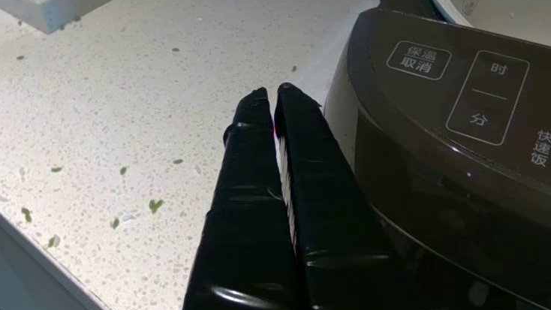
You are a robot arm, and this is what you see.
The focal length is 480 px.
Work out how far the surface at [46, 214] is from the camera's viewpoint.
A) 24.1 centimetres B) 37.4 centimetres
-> B
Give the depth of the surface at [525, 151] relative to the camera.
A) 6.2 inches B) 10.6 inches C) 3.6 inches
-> A
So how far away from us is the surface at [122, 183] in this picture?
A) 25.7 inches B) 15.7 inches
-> B
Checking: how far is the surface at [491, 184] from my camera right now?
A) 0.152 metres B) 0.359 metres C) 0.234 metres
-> A
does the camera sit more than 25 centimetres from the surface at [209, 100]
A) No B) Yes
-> B
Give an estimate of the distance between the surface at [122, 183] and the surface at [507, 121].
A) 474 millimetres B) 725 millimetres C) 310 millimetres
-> C
